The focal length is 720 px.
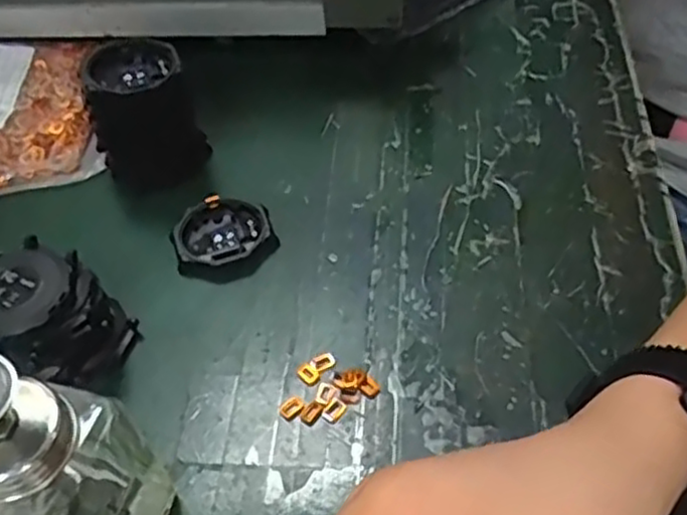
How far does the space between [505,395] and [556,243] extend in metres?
0.096

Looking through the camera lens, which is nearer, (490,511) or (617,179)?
(490,511)

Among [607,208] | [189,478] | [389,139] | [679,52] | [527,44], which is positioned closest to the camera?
[189,478]

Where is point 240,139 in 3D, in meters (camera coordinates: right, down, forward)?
(-0.064, -0.074, 0.458)

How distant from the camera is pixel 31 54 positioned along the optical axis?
1.586ft

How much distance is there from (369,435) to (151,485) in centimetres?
9.6

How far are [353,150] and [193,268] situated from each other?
4.95 inches

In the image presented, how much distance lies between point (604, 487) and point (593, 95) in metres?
0.330

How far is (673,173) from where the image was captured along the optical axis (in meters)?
0.592

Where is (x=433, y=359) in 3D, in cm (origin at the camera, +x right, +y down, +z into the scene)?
(4.3, 4.9, 34.3)

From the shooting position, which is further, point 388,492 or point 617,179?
point 617,179

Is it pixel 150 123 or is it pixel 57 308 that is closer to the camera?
pixel 57 308

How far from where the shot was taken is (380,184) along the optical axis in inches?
16.55

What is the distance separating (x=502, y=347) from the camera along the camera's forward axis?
0.345 m

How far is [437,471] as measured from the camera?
191mm

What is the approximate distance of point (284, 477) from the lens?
1.015 ft

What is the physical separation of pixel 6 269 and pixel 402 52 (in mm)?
298

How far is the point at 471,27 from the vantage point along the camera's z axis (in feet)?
1.711

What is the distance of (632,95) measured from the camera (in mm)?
449

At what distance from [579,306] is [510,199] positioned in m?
0.078

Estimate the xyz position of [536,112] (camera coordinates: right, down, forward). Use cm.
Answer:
(12.2, -9.1, 45.0)

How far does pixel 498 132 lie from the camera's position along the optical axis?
1.443 ft

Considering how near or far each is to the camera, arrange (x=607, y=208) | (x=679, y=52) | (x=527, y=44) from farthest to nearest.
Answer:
1. (x=679, y=52)
2. (x=527, y=44)
3. (x=607, y=208)
